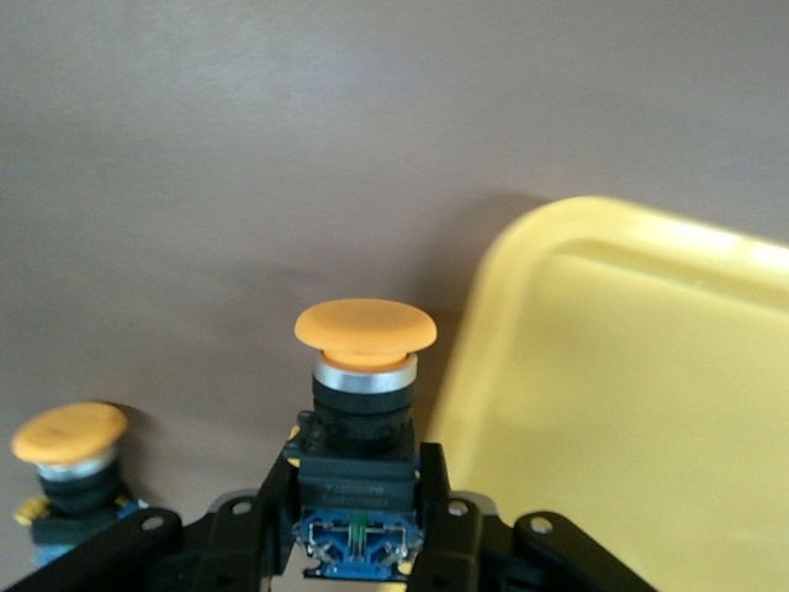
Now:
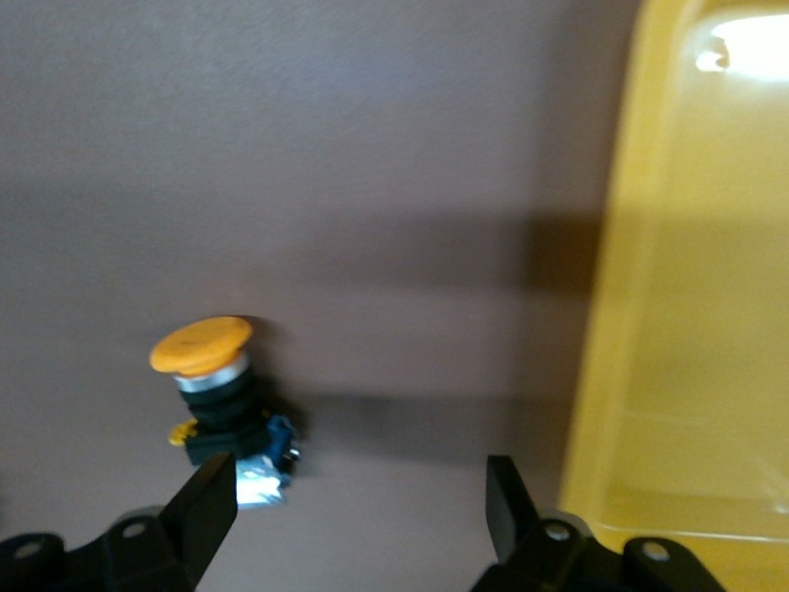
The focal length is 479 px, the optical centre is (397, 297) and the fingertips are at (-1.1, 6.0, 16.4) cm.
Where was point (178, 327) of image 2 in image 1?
[52, 406]
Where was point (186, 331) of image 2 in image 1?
[59, 415]
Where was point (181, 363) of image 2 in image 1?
[45, 454]
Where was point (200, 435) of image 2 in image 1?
[50, 517]
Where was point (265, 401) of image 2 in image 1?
[126, 486]
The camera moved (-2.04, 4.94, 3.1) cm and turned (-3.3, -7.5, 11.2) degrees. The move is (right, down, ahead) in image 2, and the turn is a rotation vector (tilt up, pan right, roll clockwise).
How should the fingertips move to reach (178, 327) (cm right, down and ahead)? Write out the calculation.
Same point in image 1: (52, 406)
Lens distortion: small
With the camera's turn undone = (52, 406) rotated by (3.3, 7.5, -11.2) degrees = (165, 424)
Disparity in y = 424 − 327 = 97 px
Pixels from centre = 424 − 297 = 127 px
Depth = (focal length × move down − pixels from centre × move ahead) / disparity = (479 × 4.94 − 127 × 3.1) / 97 = (2366.26 − 393.7) / 97 = 1972.56 / 97 = 20.3 cm
Right of the camera = (x − centre x) × depth / focal length = (178 − 397) × 20.3 / 479 = -9.3 cm
Down from the camera = (y − centre y) × depth / focal length = (327 − 297) × 20.3 / 479 = 1.3 cm
From the fingertips = (right, down, depth) − fingertips = (-9.3, 1.3, 20.3) − (-1.1, 6.0, 16.4) = (-8.2, -4.7, 3.9) cm
Between the fingers? no
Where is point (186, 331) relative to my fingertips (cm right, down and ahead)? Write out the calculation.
Same point in image 1: (59, 415)
Lens distortion: small
With the camera's turn undone = (59, 415) rotated by (3.3, 7.5, -11.2) degrees = (173, 430)
Disparity in y = 430 − 331 = 99 px
Pixels from centre = 430 − 297 = 133 px
Depth = (focal length × move down − pixels from centre × move ahead) / disparity = (479 × 4.94 − 133 × 3.1) / 99 = (2366.26 − 412.3) / 99 = 1953.96 / 99 = 19.7 cm
Right of the camera = (x − centre x) × depth / focal length = (186 − 397) × 19.7 / 479 = -8.7 cm
Down from the camera = (y − centre y) × depth / focal length = (331 − 297) × 19.7 / 479 = 1.4 cm
From the fingertips = (right, down, depth) − fingertips = (-8.7, 1.4, 19.7) − (-1.1, 6.0, 16.4) = (-7.6, -4.6, 3.3) cm
Between the fingers? no
